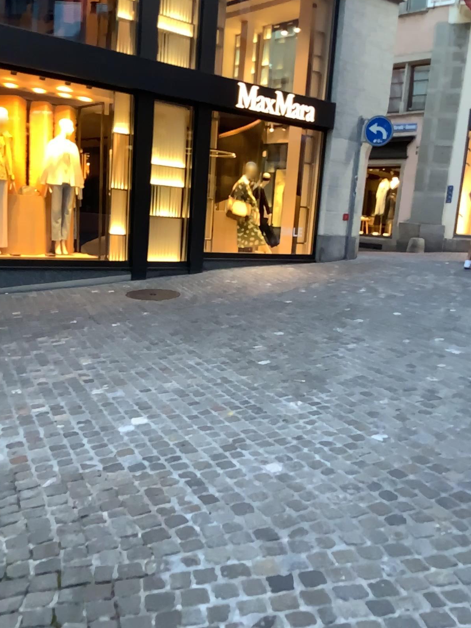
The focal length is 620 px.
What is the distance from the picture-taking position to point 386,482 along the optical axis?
2.89m

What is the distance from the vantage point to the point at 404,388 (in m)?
4.27

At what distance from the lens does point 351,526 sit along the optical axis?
8.26 feet

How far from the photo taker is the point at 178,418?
12.5 feet

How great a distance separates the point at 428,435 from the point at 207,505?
1397 mm

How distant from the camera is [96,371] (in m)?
4.87

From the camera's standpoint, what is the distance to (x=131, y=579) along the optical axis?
220 cm

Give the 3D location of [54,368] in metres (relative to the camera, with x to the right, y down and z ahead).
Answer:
(-1.44, 0.43, 4.98)

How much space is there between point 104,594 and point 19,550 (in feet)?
1.61

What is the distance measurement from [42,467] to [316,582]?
1615 millimetres

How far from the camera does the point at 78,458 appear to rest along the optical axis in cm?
326

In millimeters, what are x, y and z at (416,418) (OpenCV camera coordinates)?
(1084, 626, 3708)

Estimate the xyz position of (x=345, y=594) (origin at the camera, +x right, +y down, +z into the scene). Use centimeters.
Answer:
(37, 95, 209)

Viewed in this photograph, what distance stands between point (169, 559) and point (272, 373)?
244 cm

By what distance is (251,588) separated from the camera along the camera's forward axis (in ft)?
7.01

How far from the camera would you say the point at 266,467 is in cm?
307
